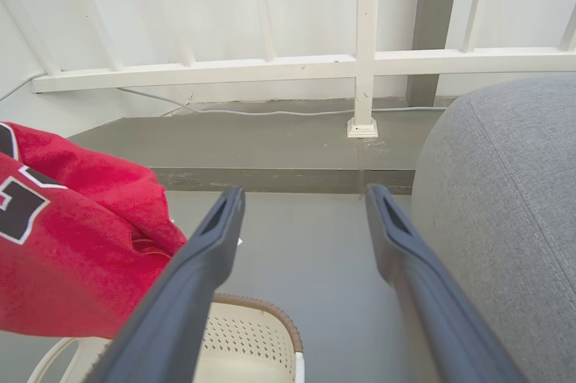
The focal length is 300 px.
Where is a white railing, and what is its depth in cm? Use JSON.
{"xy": [564, 58], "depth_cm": 56.0}
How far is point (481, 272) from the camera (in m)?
0.235
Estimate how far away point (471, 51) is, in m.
0.588
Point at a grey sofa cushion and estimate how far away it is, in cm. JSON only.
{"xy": [558, 243], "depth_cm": 19.3}
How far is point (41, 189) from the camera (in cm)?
19.6
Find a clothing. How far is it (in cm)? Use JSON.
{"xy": [47, 241], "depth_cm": 19.5}
